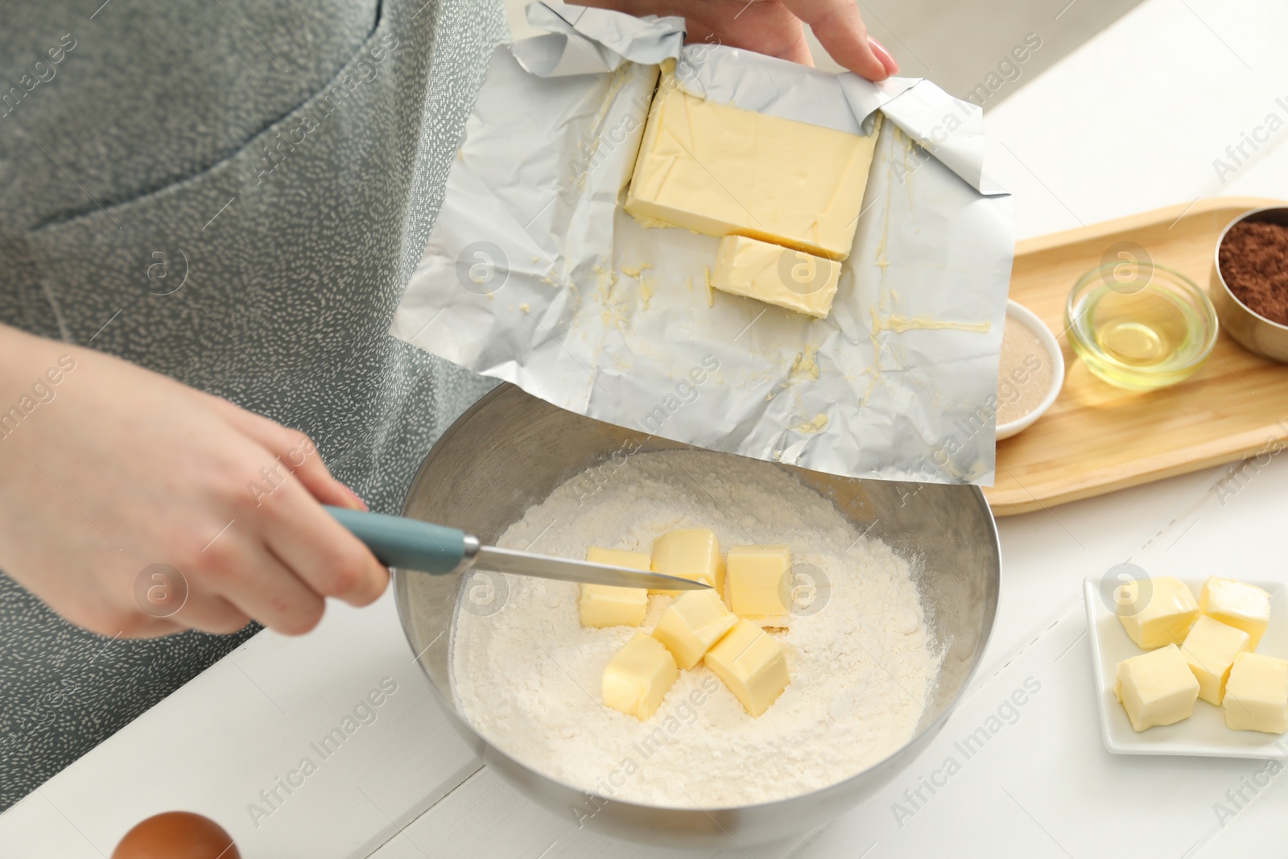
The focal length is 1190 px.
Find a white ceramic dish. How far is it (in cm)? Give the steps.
Pixel: (1055, 367)
Opposite edges: (1030, 425), (1037, 315)
Size in the image = √((1037 - 1030)² + (425 - 315)²) = 110 px
Real size ≈ 4.5 cm
Distance = focal length × real size / size in the image = 1190 × 4.5 / 110 = 48.7 cm
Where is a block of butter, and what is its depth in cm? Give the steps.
Pixel: (747, 174)
Opposite edges: (639, 150), (860, 197)
Size in the image = √((860 - 639)² + (197 - 150)²) = 226 px
Real size ≈ 7.9 cm
Distance = focal length × real size / size in the image = 1190 × 7.9 / 226 = 41.6 cm
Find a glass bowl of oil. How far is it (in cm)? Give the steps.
Pixel: (1140, 324)
Opposite edges: (1066, 307), (1215, 343)
Size in the image = √((1215 - 1066)² + (343 - 307)²) = 153 px
Real size ≈ 6.4 cm
Distance = focal length × real size / size in the image = 1190 × 6.4 / 153 = 49.8 cm
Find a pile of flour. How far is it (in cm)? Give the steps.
Pixel: (699, 714)
Opposite edges: (452, 652), (931, 644)
Size in the image = √((931 - 452)² + (652 - 644)²) = 479 px
Real size ≈ 16.2 cm
Distance = focal length × real size / size in the image = 1190 × 16.2 / 479 = 40.2 cm
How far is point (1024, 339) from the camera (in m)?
0.493
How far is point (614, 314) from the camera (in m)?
0.433
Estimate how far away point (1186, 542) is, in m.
0.451
